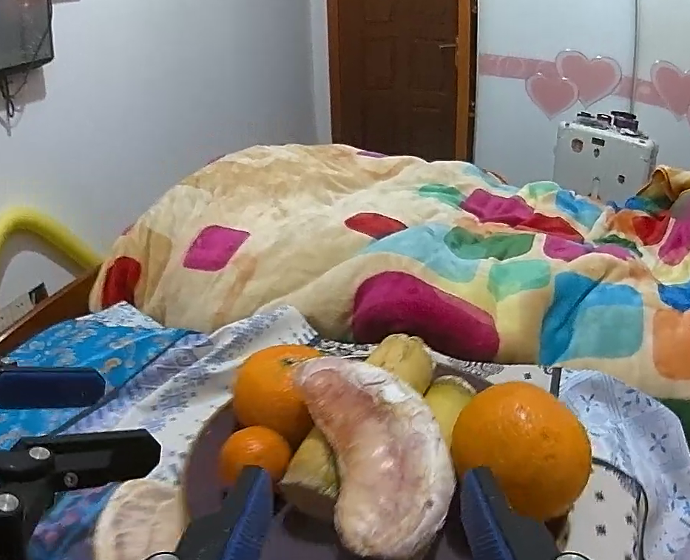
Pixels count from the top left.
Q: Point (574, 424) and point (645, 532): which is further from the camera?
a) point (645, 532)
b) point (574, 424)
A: a
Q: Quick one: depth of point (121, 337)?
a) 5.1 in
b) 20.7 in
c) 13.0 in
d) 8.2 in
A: c
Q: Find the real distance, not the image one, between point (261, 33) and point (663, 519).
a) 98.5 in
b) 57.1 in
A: a
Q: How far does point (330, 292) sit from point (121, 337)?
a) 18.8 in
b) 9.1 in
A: b
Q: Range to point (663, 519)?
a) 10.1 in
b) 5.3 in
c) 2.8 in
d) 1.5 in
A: a
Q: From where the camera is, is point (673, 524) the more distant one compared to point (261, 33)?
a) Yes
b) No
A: b
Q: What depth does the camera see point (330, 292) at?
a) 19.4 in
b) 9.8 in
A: a
